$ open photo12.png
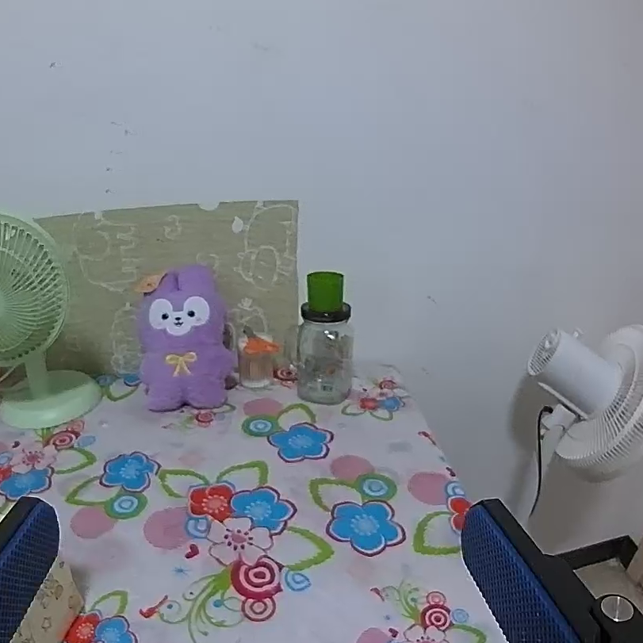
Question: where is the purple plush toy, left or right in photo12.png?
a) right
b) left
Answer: b

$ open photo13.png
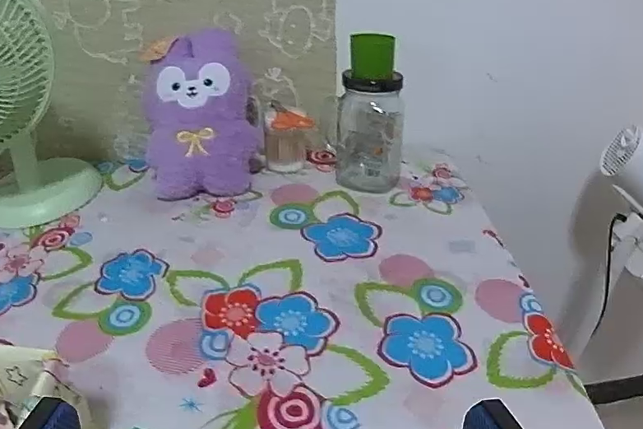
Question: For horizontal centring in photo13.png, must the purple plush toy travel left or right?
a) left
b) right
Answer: b

